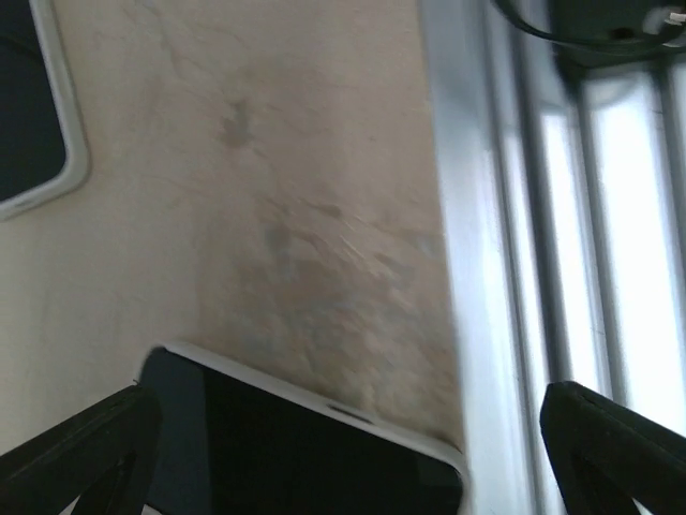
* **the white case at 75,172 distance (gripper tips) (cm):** 18.7
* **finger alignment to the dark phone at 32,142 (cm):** 15.7 to the left / 3.5 up
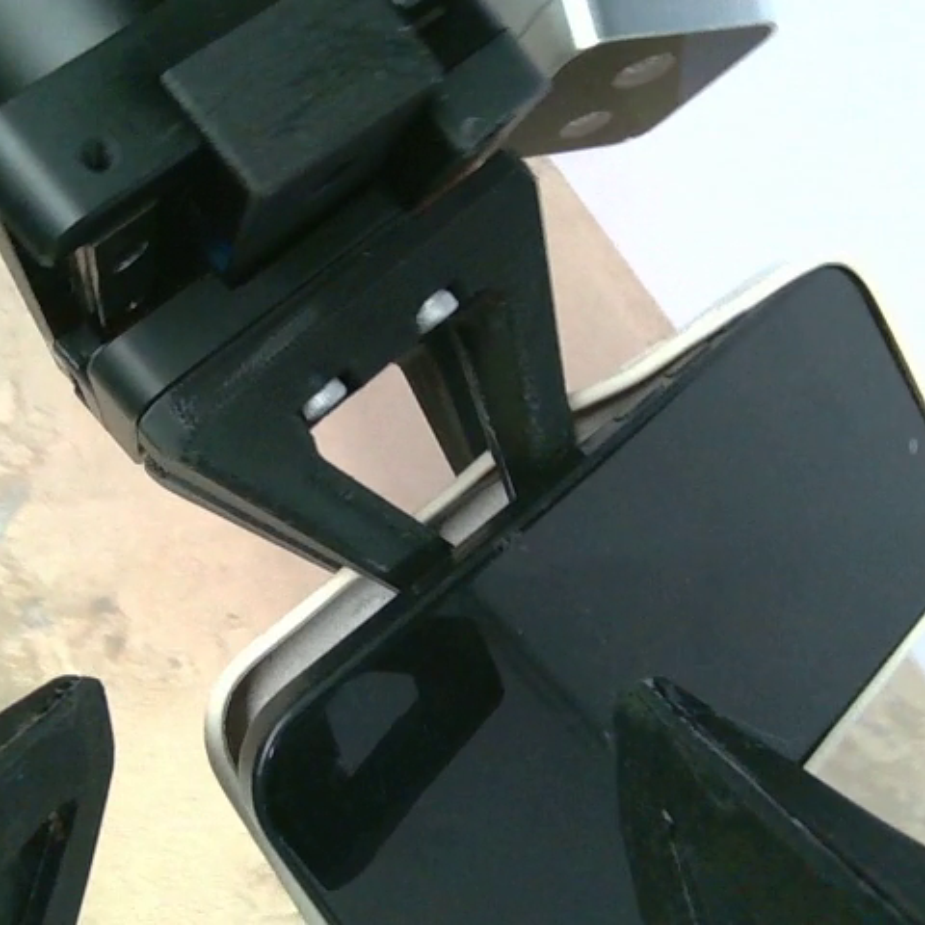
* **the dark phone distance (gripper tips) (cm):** 7.5
